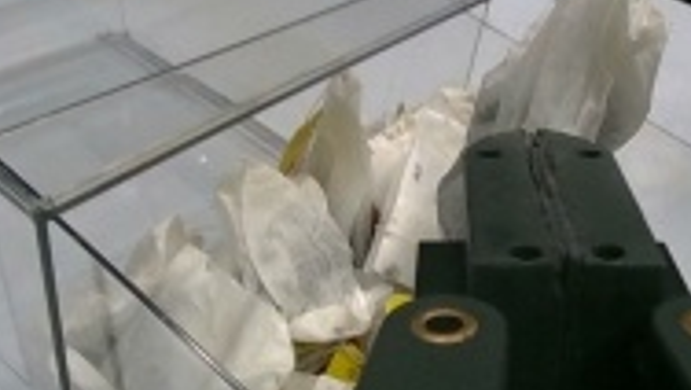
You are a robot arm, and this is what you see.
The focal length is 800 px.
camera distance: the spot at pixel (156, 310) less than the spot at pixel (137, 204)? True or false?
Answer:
true
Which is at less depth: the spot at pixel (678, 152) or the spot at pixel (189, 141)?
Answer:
spot at pixel (189, 141)
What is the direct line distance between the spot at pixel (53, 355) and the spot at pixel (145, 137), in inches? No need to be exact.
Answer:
2
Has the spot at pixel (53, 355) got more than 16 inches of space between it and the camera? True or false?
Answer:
false
